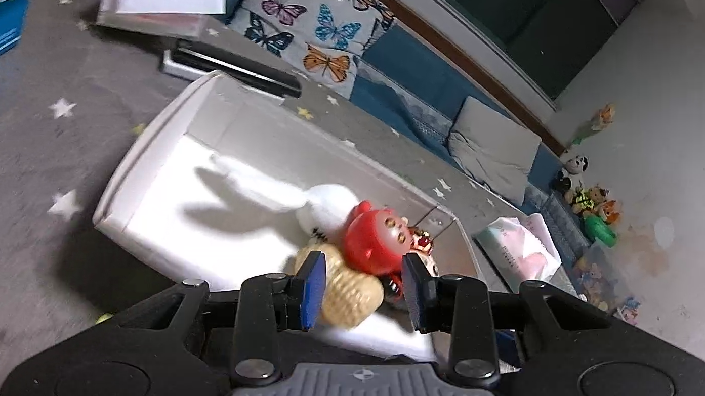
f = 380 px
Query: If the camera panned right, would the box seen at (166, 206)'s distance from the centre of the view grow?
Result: yes
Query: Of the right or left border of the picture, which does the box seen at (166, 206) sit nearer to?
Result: left
